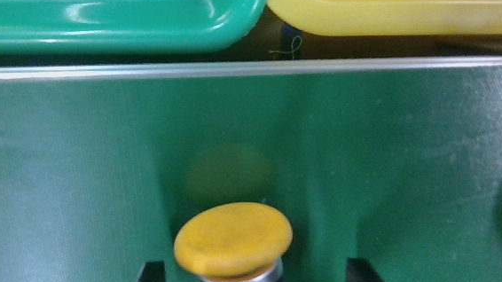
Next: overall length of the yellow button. about 40 mm
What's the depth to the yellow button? about 137 mm
